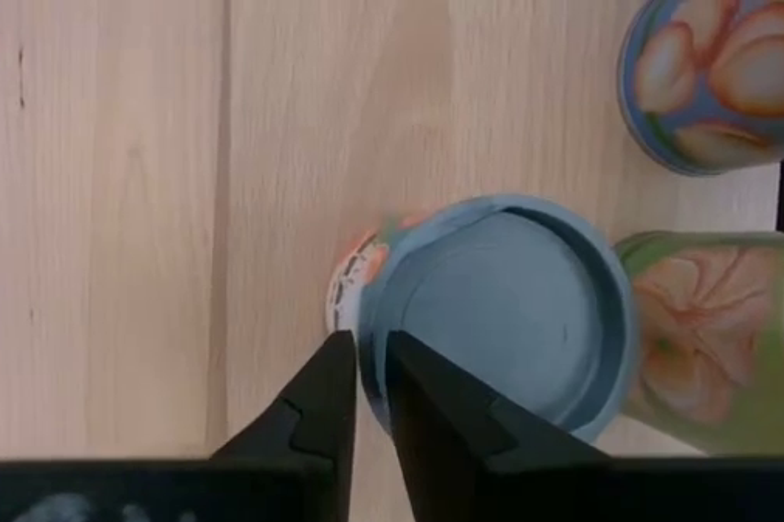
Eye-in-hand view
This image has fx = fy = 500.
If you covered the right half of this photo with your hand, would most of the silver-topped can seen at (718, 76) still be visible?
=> no
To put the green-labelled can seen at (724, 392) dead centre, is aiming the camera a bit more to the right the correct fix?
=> yes
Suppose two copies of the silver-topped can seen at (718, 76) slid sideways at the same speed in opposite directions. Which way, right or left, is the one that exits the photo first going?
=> right
